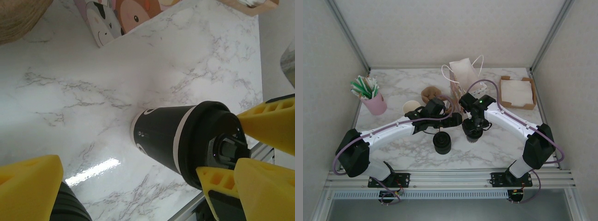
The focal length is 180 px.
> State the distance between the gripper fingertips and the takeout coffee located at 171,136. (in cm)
about 7.9 centimetres
